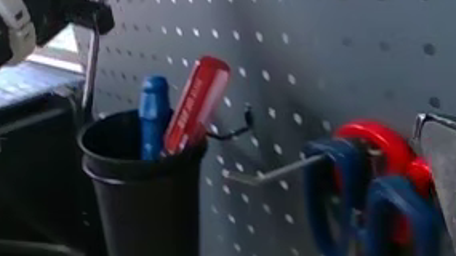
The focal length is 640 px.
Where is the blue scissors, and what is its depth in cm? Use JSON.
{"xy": [354, 199], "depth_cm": 30.5}
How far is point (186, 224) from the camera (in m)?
0.417
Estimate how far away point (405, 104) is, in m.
0.289
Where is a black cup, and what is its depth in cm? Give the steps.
Location: (148, 199)
Edges: (100, 208), (199, 208)
Apparent span = 199 - 100 = 99 px
Actual span: about 6.5 cm
Depth = focal length * actual span / apparent span = 640 * 6.5 / 99 = 42.0 cm
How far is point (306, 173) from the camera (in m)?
0.333
